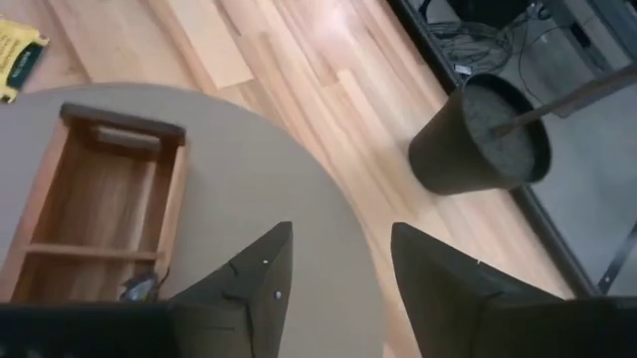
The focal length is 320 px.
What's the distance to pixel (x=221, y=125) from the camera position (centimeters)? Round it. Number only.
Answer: 29
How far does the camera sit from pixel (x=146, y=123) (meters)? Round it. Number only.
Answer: 0.20
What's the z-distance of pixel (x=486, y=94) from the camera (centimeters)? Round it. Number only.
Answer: 33
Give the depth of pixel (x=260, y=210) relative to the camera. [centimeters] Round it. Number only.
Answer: 28
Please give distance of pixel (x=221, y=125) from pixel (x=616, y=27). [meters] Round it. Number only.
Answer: 2.69
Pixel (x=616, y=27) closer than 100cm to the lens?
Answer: No.
